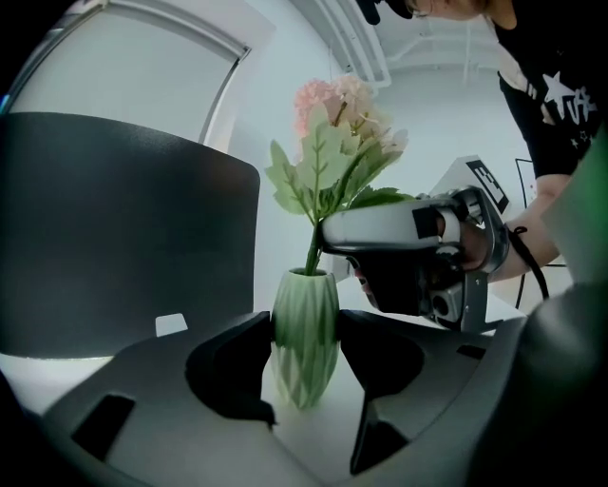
The camera is separated from the pale green ribbed vase seen at [305, 320] by 8 cm.
The estimated distance from the pale green ribbed vase seen at [305, 320] to the spot at [181, 243] is 14 cm.
In the depth comparison of the spot at [275, 219] and the spot at [413, 138], the closer one is the spot at [275, 219].
